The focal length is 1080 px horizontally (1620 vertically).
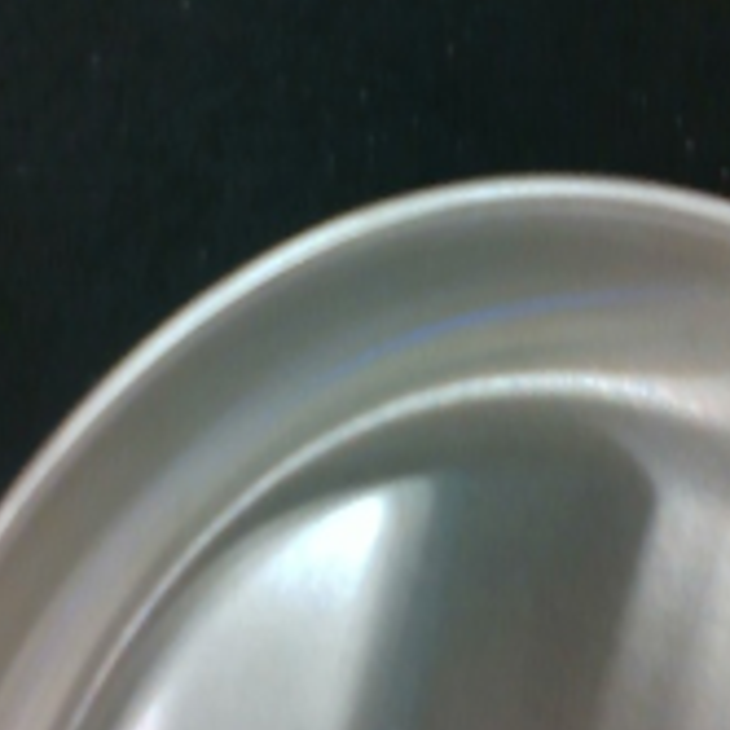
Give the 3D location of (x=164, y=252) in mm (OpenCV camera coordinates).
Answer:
(-24, -9, 129)

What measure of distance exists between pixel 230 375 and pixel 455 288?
0.084 feet

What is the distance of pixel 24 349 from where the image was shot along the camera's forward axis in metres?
0.130

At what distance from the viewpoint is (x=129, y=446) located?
120 mm

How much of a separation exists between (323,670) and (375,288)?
30 mm

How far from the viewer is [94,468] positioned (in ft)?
0.392

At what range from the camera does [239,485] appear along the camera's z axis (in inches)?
4.88

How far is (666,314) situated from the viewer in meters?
0.119

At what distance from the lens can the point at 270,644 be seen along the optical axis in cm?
12.4

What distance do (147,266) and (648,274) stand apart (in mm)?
58

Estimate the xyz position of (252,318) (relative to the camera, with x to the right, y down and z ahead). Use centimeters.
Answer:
(-1.2, -0.3, 11.7)

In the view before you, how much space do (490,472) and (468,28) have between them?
0.035 m

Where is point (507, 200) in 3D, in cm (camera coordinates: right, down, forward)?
(1.5, -1.2, 11.3)

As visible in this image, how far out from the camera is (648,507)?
12.3 cm

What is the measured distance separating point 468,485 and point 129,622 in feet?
0.132

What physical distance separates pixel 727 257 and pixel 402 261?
0.114 feet

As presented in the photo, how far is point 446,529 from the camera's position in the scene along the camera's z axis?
12.4 cm

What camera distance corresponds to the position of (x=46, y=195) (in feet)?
0.425
